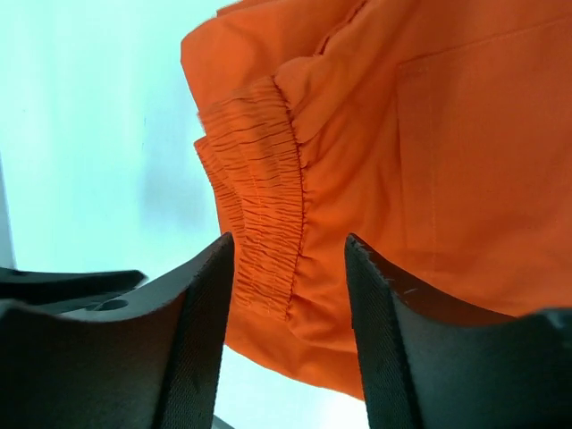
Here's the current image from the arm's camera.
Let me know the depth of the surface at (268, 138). About 8.8 in
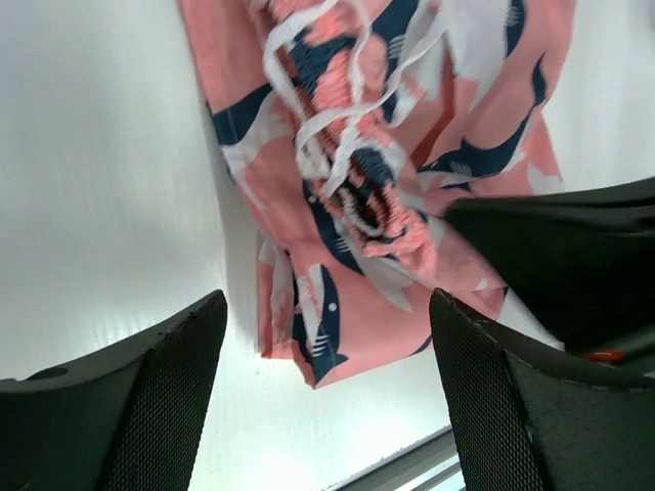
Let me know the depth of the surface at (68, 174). About 6.7 in
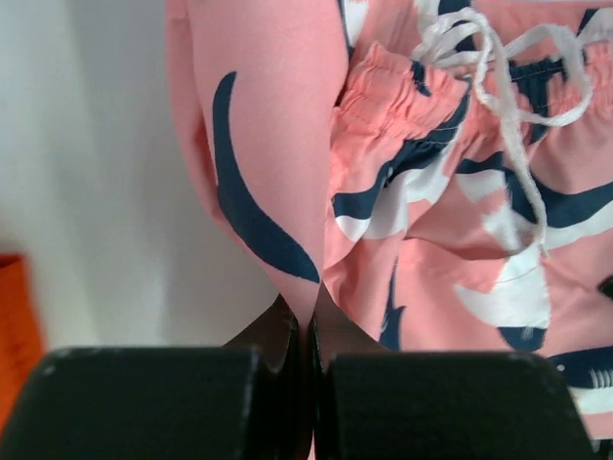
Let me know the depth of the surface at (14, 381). About 7.0 in
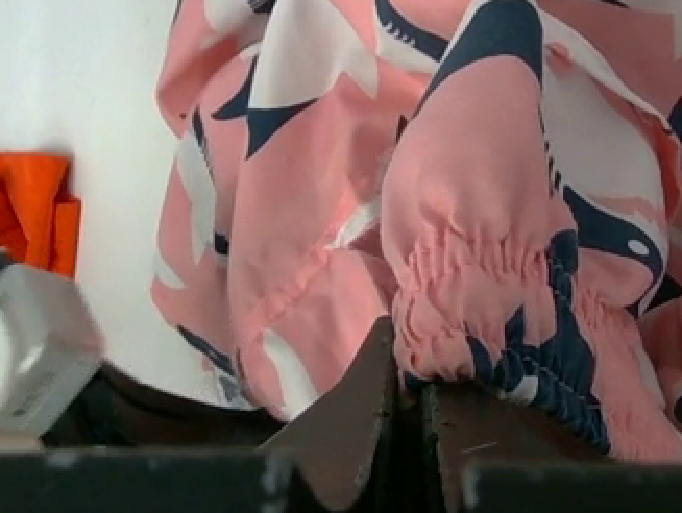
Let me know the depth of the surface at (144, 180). About 20.9 in
